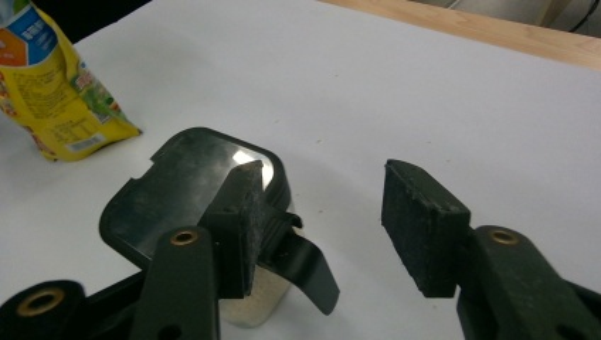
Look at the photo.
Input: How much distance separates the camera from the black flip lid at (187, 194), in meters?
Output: 0.146 meters.
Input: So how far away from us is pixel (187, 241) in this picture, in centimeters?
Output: 6.9 centimeters.
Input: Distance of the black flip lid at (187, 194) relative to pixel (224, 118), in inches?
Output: 6.8 inches.
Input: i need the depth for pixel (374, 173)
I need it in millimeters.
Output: 236 millimeters.
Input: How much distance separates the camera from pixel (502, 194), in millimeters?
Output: 207 millimeters.
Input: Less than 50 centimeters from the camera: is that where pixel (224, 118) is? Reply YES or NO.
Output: YES.
